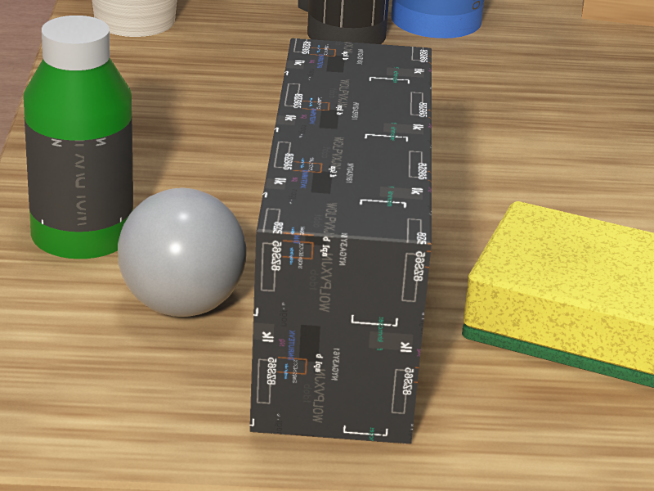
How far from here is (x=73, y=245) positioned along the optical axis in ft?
2.473

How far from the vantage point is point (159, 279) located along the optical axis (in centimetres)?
68.9

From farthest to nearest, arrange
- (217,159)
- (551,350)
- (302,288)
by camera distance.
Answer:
(217,159)
(551,350)
(302,288)

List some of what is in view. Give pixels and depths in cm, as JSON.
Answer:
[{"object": "box", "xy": [344, 244], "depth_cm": 60.4}]

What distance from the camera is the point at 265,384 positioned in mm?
641

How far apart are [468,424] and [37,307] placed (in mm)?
201

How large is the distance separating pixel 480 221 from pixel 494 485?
201mm

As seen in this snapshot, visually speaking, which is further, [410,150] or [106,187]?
[106,187]

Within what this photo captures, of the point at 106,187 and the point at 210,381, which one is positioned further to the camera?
the point at 106,187

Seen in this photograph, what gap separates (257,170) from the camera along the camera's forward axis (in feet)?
2.747

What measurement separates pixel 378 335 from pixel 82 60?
195mm

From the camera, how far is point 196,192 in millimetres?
705

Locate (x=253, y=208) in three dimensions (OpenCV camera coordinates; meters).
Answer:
(-0.037, -0.019, 0.805)

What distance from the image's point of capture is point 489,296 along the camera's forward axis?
70.2cm

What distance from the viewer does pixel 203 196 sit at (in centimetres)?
70.4

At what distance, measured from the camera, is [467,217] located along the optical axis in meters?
0.808

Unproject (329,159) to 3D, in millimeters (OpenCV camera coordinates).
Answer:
(1, -35, 652)

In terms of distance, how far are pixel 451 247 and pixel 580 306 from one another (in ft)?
0.360
